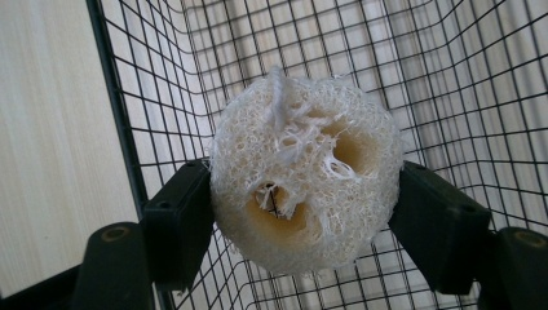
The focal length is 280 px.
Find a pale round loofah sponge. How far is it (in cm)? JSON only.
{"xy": [306, 162], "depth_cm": 7.1}
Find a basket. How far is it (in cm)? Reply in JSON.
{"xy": [443, 57], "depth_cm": 15.6}
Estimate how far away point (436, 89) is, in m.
0.157
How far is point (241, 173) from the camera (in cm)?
6.9
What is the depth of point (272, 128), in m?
0.069
